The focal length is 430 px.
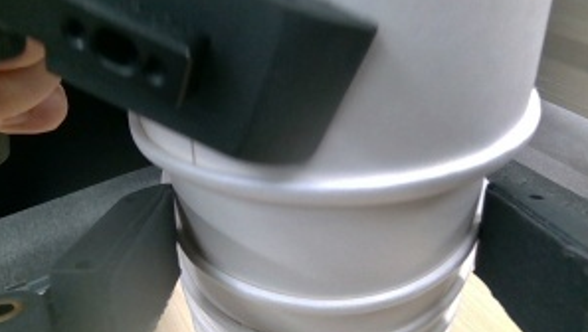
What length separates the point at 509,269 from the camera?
0.280ft

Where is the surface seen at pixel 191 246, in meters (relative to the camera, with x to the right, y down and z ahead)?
(-0.020, 0.016, 0.085)

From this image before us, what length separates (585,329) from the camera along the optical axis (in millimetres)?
68

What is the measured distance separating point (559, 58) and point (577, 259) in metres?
1.554

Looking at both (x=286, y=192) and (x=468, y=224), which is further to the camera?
(x=468, y=224)

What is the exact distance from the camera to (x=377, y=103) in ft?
0.184

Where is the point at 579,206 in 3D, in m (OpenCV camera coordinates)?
(0.916, 0.131, 1.382)

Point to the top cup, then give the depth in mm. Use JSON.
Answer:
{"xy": [335, 178], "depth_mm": 61}

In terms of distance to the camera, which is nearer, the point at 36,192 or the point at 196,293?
the point at 196,293

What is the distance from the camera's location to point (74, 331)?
65mm

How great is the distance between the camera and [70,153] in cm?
122.6

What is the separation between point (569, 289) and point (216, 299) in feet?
0.205

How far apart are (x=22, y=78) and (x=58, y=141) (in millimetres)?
1208

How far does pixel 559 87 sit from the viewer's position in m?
1.394

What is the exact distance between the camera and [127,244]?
71 mm

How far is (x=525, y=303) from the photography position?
0.082 meters

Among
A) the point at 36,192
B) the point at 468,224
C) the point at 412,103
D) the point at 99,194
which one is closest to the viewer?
the point at 412,103

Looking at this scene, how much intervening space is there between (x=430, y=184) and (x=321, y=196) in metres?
0.016
